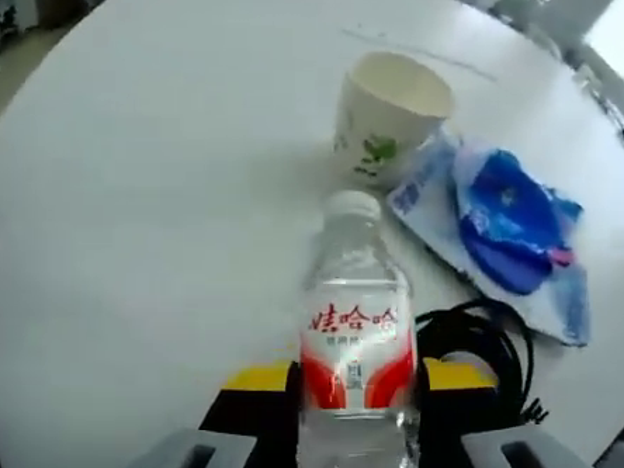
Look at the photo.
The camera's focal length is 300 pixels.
The image puts the spot at pixel <388, 26> at a depth of 391 millimeters.
Of the bottle @ <356, 367> and the blue bag @ <501, 228>, nearest the camera position is the bottle.
The spot at pixel <375, 283> lies at roughly 94 millimeters from the camera.
